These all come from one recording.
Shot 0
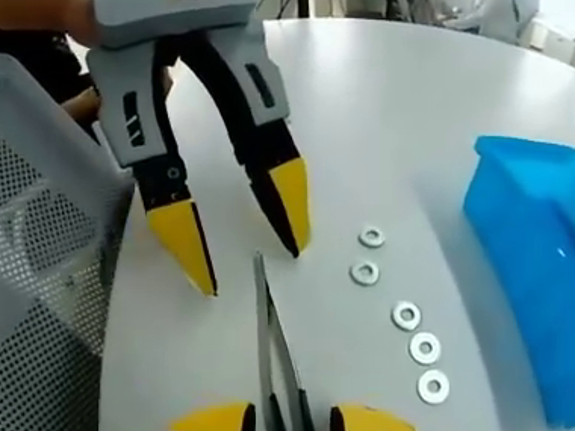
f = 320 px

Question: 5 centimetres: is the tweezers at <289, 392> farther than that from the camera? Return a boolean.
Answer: true

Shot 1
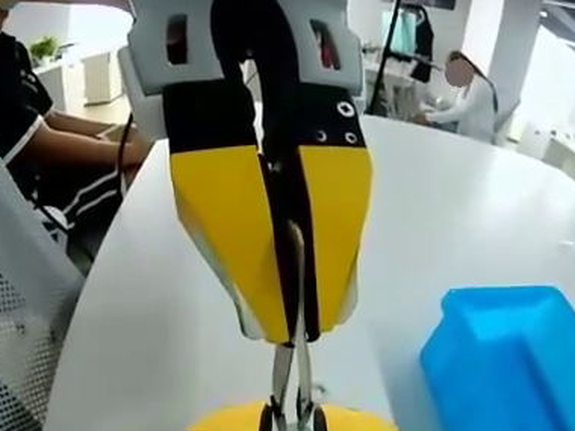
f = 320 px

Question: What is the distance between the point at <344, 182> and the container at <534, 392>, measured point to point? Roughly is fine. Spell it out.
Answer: twenty-two centimetres

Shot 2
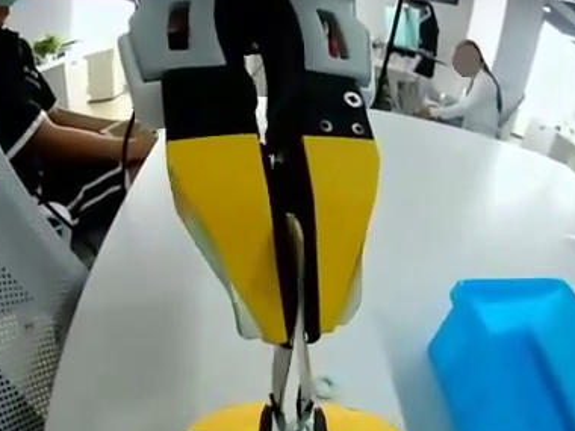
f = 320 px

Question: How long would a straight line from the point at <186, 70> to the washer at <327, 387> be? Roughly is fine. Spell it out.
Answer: fifteen centimetres

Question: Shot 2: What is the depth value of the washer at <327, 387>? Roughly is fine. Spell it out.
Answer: fifteen centimetres

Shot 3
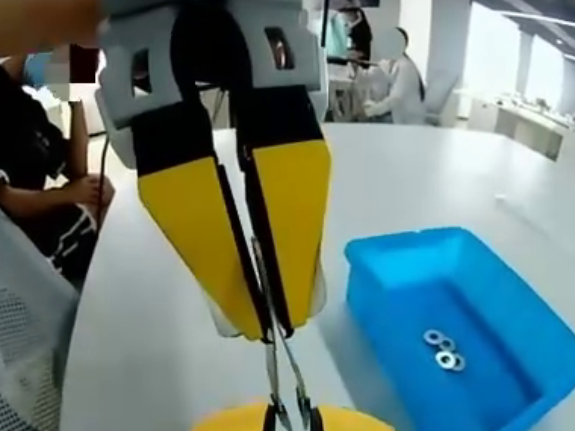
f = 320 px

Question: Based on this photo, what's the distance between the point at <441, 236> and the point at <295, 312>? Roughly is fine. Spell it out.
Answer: twenty-one centimetres

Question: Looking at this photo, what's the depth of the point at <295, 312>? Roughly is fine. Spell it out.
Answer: seven centimetres

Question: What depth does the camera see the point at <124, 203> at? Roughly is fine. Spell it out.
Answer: forty centimetres

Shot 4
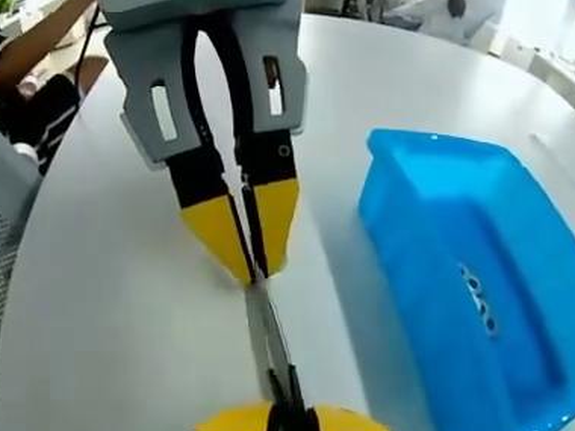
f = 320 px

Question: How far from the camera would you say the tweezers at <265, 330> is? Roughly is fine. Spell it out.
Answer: fourteen centimetres

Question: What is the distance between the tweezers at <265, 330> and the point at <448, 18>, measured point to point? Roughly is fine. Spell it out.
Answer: two hundred nineteen centimetres

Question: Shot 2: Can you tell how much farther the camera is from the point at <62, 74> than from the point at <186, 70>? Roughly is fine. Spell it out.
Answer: two hundred twenty-six centimetres

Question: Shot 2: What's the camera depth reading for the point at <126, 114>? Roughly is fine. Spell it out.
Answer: two hundred seventy-eight centimetres

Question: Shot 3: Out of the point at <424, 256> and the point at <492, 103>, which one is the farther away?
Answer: the point at <492, 103>

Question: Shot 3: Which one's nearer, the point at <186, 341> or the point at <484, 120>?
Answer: the point at <186, 341>

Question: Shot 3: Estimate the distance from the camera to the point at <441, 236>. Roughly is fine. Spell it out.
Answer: twenty-four centimetres

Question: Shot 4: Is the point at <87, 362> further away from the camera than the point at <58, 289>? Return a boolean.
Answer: false

